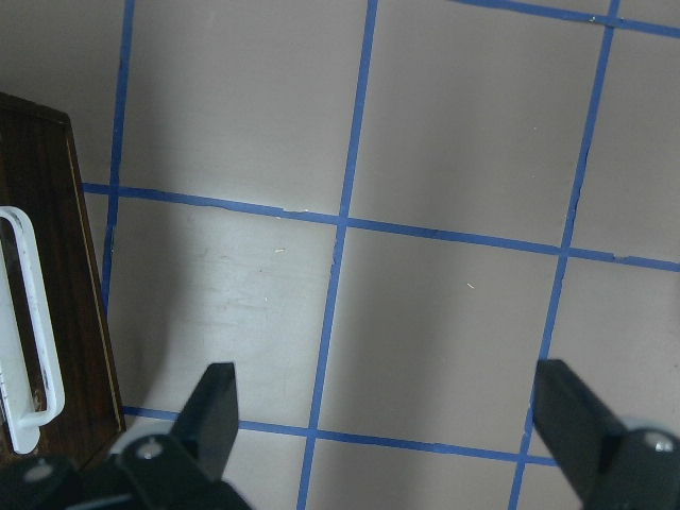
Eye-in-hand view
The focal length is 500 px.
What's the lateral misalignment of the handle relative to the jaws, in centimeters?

Left by 25 cm.

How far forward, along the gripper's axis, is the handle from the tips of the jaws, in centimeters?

Approx. 18 cm.

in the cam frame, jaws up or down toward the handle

Down.

